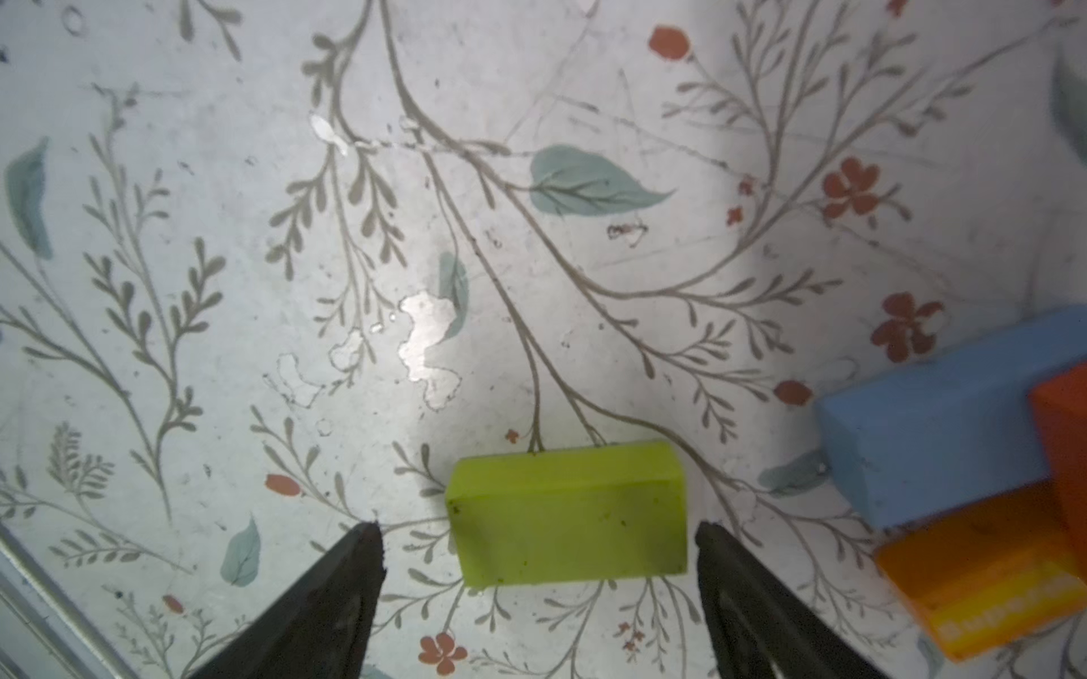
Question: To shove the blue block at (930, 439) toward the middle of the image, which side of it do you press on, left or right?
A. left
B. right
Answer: B

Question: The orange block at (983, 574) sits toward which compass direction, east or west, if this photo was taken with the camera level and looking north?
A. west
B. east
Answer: B

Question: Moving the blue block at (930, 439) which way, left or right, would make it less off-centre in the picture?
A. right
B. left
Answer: B

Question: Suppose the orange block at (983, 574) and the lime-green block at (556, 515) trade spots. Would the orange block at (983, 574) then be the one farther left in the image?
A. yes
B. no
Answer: A

